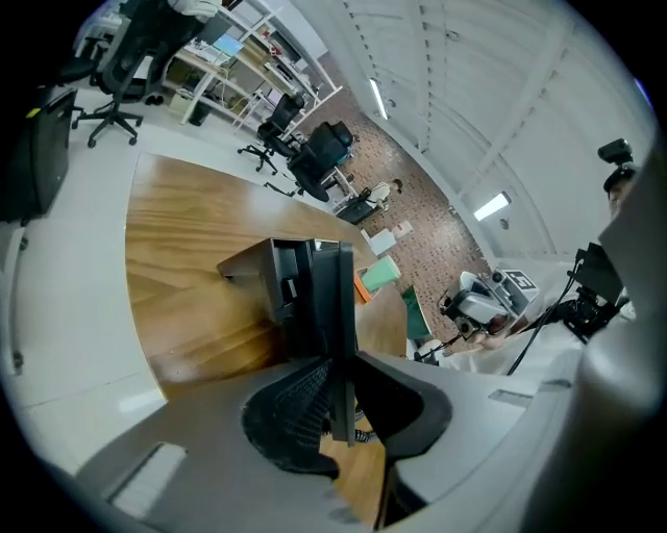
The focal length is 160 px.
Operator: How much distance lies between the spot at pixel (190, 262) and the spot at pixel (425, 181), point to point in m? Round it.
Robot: 3.9 m
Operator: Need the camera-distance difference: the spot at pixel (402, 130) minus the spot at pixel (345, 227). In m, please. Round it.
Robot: 2.2 m
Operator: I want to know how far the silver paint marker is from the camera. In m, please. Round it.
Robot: no silver paint marker visible
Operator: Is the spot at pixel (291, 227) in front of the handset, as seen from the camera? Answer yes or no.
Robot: no
